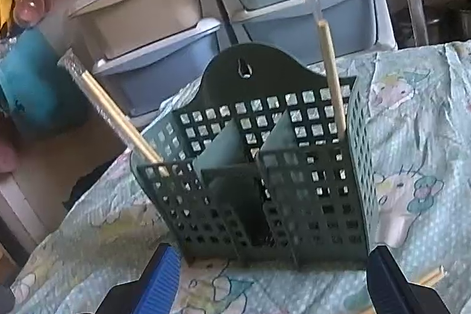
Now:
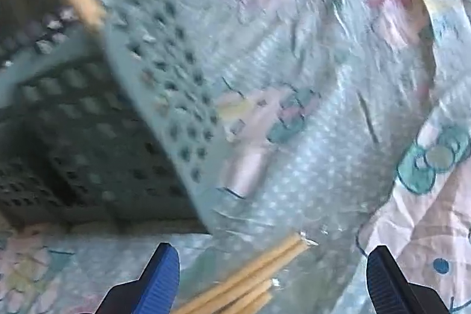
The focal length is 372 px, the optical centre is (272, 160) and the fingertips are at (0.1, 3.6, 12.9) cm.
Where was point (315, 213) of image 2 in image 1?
[445, 259]
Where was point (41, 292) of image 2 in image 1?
[222, 309]
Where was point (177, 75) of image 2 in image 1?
[365, 160]
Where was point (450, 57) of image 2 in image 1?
out of view
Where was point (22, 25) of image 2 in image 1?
[228, 102]
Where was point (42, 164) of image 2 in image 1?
[250, 212]
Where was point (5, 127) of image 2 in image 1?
[221, 180]
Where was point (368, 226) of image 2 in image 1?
out of view
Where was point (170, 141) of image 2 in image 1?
[364, 204]
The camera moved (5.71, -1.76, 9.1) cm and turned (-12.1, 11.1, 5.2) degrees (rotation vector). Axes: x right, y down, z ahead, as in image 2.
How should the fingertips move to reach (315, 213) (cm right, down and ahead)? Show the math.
Match in image 1: (445, 259)
Lens distortion: too large to triangulate
Estimated depth ≈ 17.6 cm
Right of the camera = (x - centre x) · depth / focal length = (315 - 272) · 17.6 / 372 = 2.0 cm
Down from the camera = (y - centre y) · depth / focal length = (213 - 160) · 17.6 / 372 = 2.5 cm
From the fingertips = (right, down, depth) - fingertips = (2.0, 2.5, 17.6) - (0.1, 3.6, 12.9) = (1.9, -1.1, 4.7) cm
Is that point where the fingertips would close? no
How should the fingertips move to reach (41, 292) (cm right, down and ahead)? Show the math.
Match in image 1: (222, 309)
Lens distortion: too large to triangulate
Estimated depth ≈ 18.2 cm
Right of the camera ≈ -14.0 cm
Down from the camera ≈ 7.9 cm
From the fingertips = (right, down, depth) - fingertips = (-14.0, 7.9, 18.2) - (0.1, 3.6, 12.9) = (-14.1, 4.3, 5.3) cm
Is that point where the fingertips would close? no
